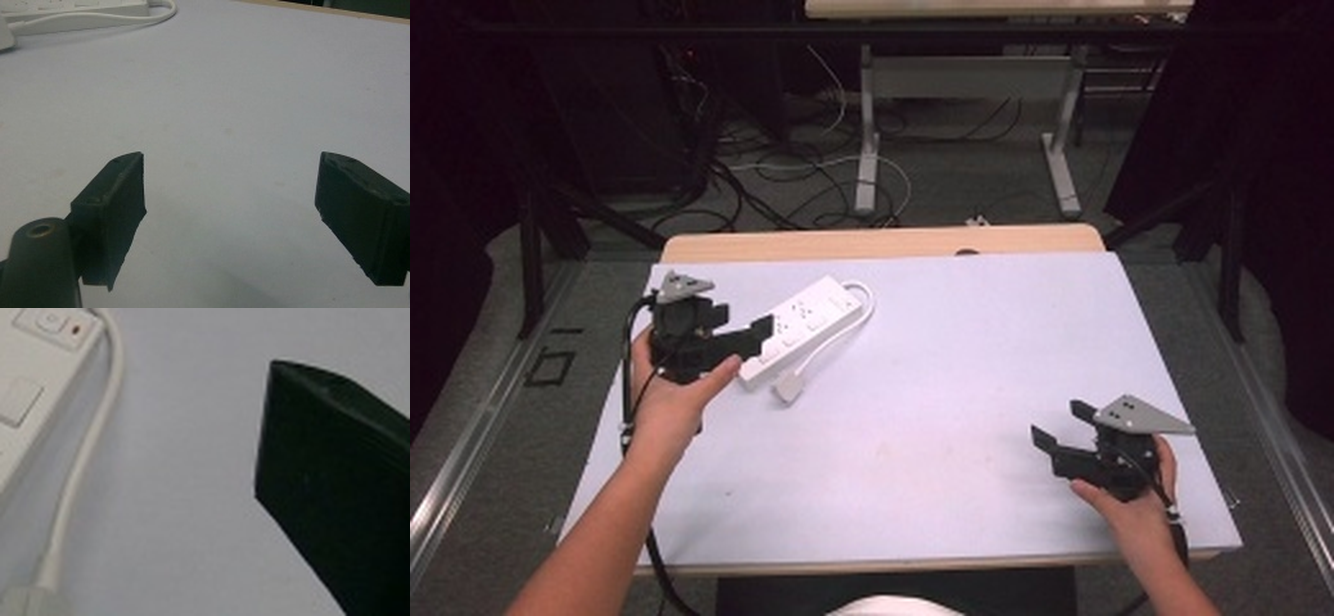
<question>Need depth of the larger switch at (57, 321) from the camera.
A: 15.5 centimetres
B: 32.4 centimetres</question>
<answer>B</answer>
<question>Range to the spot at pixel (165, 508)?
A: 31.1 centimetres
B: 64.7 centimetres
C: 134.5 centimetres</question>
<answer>A</answer>
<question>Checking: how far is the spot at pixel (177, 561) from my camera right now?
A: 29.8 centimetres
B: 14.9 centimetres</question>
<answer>A</answer>
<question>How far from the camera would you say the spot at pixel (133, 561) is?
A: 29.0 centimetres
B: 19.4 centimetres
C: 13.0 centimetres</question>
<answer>A</answer>
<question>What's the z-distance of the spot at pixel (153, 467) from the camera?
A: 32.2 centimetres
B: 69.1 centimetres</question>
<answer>A</answer>
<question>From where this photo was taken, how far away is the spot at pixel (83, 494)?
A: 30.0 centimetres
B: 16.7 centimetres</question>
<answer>A</answer>
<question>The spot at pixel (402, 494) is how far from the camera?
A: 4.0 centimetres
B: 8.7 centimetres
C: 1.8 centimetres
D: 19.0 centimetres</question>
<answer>B</answer>
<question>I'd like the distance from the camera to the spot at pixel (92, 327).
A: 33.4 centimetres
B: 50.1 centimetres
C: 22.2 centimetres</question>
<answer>A</answer>
